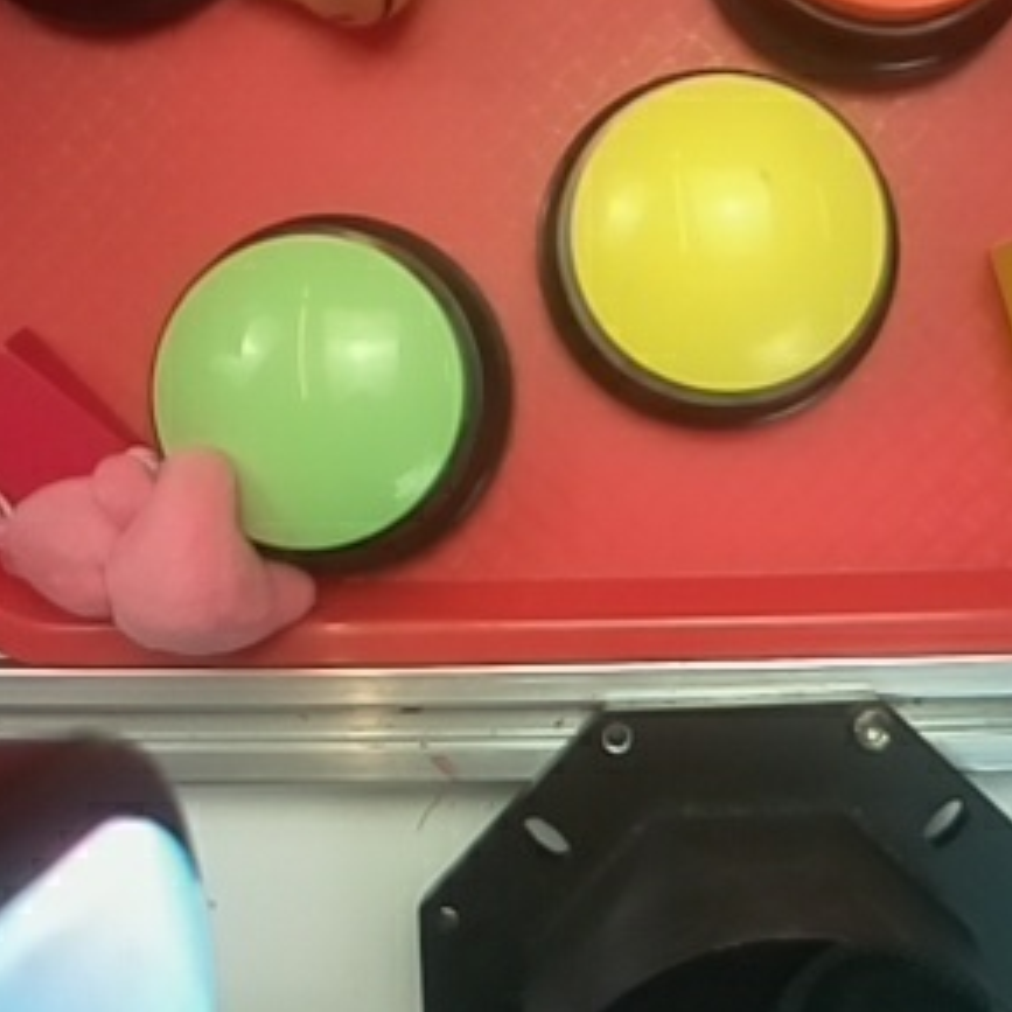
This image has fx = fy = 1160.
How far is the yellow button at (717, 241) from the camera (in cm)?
26.2
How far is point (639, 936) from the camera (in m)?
0.216
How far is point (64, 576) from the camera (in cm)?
24.6
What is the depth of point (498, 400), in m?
0.274
